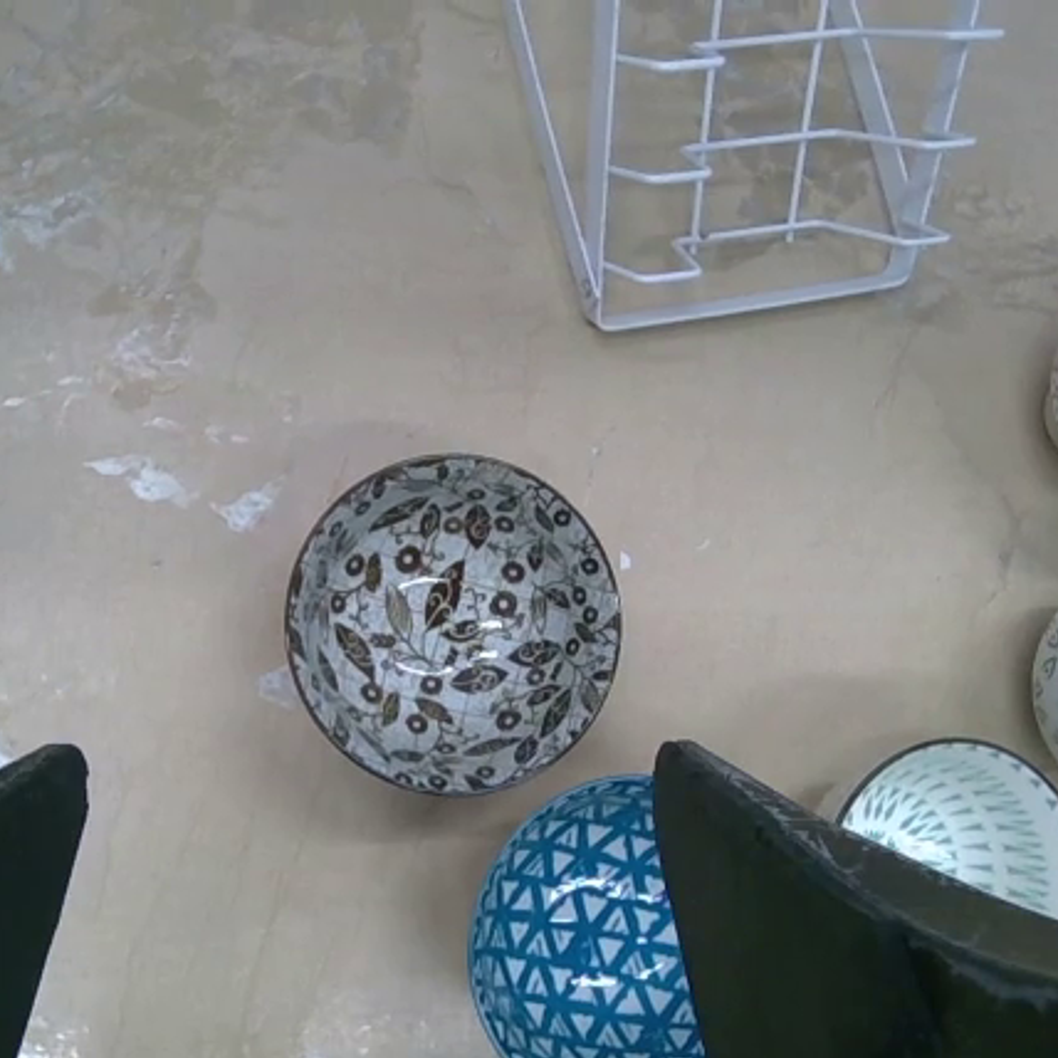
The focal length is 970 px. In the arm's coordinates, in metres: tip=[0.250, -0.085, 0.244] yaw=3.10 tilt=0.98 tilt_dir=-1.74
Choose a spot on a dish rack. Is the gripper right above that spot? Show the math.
Dish rack: pixel (772, 129)
Going straight down, the gripper lands at: (280, 743)
Error right in the image ≈ 0.218 m
Error up in the image ≈ 0.278 m
Image right, in the arm's axes = (cos(yaw), sin(yaw)) = (cos(3.10), sin(3.10)) = (-0.999, 0.042)
Image up, in the arm's axes = (-sin(yaw), cos(yaw)) = (-0.042, -0.999)
Move = error right * image right + error up * image up = 0.218 * (-0.999, 0.042) + 0.278 * (-0.042, -0.999) = (-0.229, -0.269) m
Target = tip + move = (0.250, -0.085) + (-0.229, -0.269) = (0.021, -0.354) m
Length of the move = sqrt((-0.229)^2 + (-0.269)^2) = 0.353 m
Lined up (within 0.02 m)? 0.353 >= 0.02, so no
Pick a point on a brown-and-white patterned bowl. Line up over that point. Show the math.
Brown-and-white patterned bowl: pixel (453, 606)
Going straight down, the gripper lands at: (280, 743)
Error right in the image ≈ 0.065 m
Error up in the image ≈ 0.053 m
Image right, in the arm's axes = (cos(yaw), sin(yaw)) = (cos(3.10), sin(3.10)) = (-0.999, 0.042)
Image up, in the arm's axes = (-sin(yaw), cos(yaw)) = (-0.042, -0.999)
Move = error right * image right + error up * image up = 0.065 * (-0.999, 0.042) + 0.053 * (-0.042, -0.999) = (-0.067, -0.050) m
Target = tip + move = (0.250, -0.085) + (-0.067, -0.050) = (0.183, -0.135) m
Length of the move = sqrt((-0.067)^2 + (-0.050)^2) = 0.084 m
Already lined up (within 0.02 m)? 0.084 >= 0.02, so no
